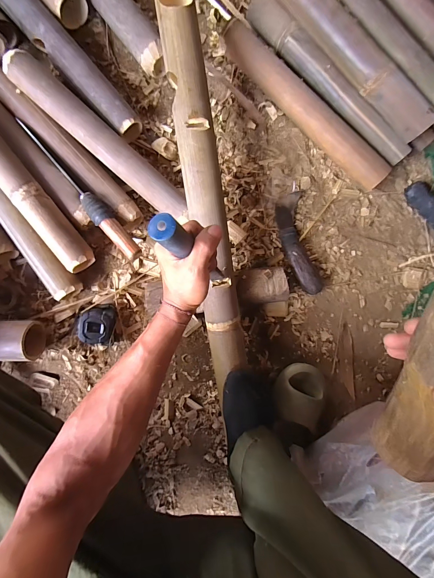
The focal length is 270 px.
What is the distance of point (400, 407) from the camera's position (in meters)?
0.23

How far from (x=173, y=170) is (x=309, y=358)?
1.594 ft

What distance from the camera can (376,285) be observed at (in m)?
0.57

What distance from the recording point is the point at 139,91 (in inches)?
21.49

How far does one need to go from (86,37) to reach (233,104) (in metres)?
0.32

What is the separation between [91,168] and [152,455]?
57.5cm

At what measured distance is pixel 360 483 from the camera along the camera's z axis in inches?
18.08

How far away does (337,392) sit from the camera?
584 millimetres

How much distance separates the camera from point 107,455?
0.27 metres

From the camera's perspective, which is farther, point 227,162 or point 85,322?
point 227,162

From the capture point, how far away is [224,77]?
1.774ft

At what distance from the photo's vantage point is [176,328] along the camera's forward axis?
0.31m

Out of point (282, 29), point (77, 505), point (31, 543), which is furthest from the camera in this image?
point (282, 29)

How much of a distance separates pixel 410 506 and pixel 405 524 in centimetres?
3.6

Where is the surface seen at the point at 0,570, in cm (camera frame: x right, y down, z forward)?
(-15.2, 19.7, 18.9)

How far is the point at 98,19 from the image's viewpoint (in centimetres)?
53.4

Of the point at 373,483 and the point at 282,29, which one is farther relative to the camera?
the point at 282,29

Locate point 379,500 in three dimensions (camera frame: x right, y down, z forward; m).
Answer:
(0.278, 0.364, 0.463)

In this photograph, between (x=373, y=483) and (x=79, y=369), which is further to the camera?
(x=79, y=369)

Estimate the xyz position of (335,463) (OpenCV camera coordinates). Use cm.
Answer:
(21.5, 31.8, 48.9)

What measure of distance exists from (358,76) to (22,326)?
73.6cm

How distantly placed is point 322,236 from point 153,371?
456 millimetres

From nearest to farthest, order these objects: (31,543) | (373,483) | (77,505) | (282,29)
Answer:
(31,543)
(77,505)
(373,483)
(282,29)
